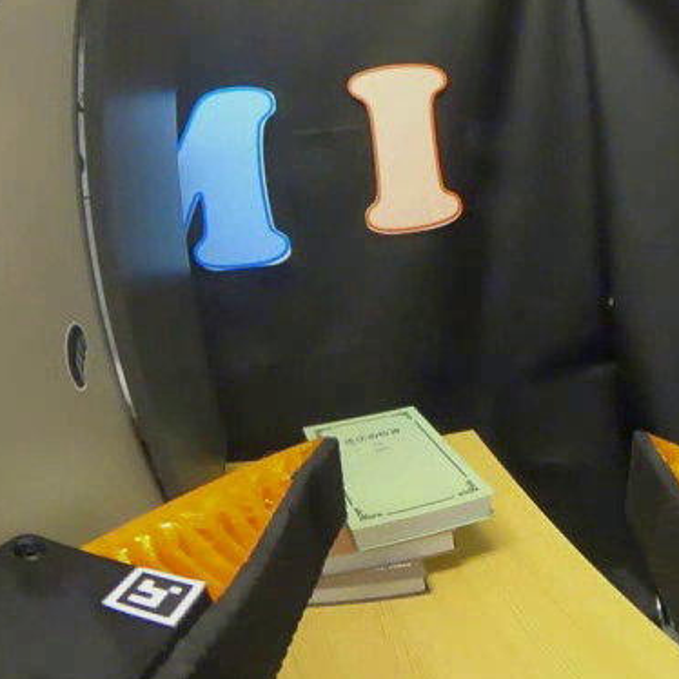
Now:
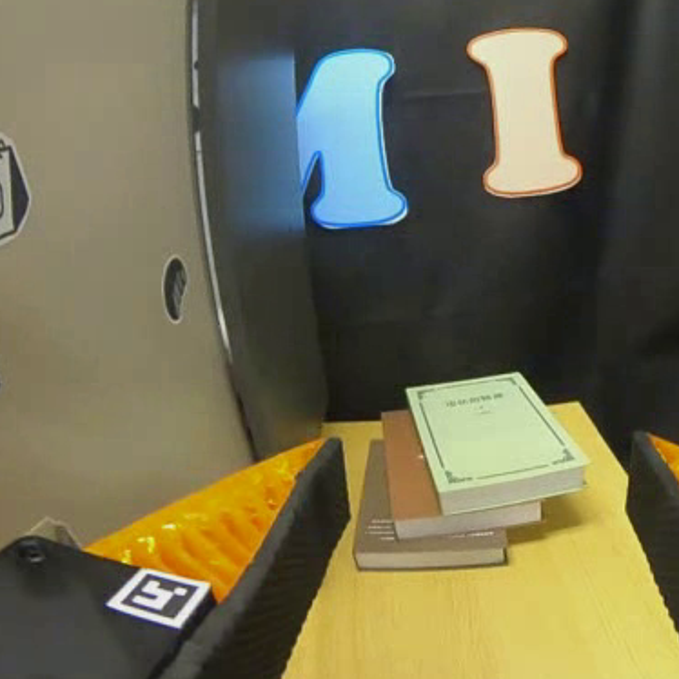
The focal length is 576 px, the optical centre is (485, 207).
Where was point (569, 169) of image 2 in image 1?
[449, 205]
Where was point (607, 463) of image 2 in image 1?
[508, 491]
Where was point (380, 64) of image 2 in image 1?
[261, 102]
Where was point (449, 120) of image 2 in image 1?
[330, 157]
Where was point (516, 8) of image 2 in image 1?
[397, 42]
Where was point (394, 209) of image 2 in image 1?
[278, 250]
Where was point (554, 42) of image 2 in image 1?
[434, 78]
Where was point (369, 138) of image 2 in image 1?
[251, 178]
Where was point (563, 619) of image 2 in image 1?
[493, 644]
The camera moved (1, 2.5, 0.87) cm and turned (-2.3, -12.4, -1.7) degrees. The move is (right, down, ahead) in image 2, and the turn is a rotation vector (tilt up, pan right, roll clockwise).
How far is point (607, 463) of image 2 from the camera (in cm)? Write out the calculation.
Match in image 1: (508, 491)
Lens distortion: too large to triangulate
Estimated depth ≈ 66.6 cm
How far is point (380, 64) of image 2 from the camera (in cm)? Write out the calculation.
Match in image 1: (261, 102)
Lens distortion: too large to triangulate
Estimated depth ≈ 85.5 cm
